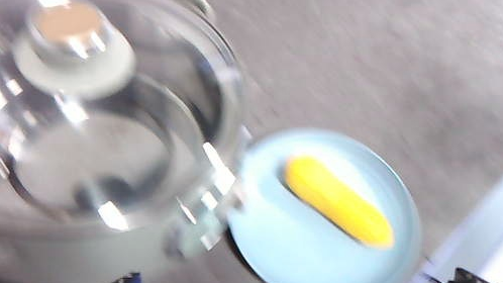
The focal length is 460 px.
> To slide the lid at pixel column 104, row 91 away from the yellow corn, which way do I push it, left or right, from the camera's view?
left
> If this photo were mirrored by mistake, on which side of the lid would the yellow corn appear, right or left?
left
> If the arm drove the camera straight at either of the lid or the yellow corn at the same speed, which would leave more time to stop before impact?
the yellow corn
